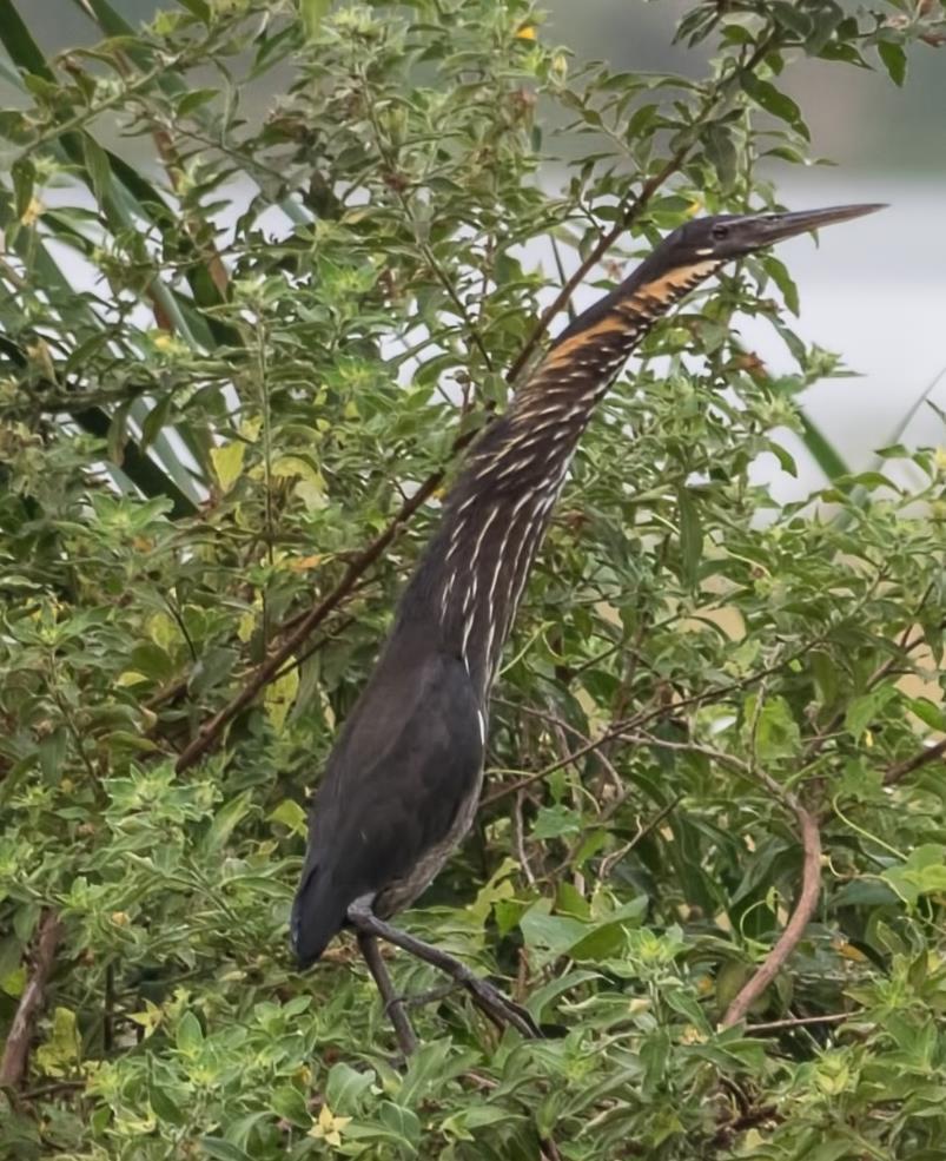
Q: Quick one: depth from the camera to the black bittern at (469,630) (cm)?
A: 169.1 centimetres
